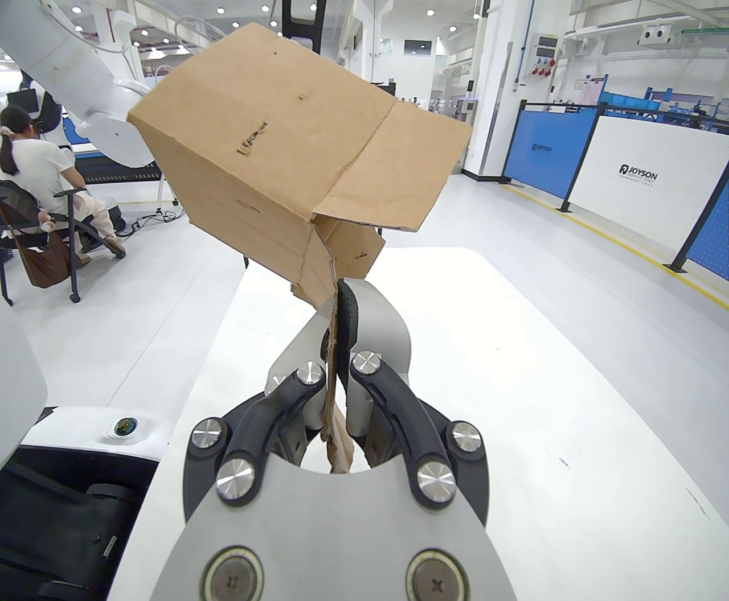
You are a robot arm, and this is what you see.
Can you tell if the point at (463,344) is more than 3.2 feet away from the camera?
no

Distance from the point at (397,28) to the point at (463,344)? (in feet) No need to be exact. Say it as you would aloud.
eighteen feet

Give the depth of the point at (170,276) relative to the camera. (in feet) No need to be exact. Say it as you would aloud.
five feet

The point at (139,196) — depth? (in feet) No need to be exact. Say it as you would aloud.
nine feet

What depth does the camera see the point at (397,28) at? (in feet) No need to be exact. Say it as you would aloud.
thirteen feet

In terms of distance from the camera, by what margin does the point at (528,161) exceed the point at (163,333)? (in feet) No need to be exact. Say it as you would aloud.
seven feet

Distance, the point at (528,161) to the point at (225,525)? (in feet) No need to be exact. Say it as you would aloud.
fifteen feet

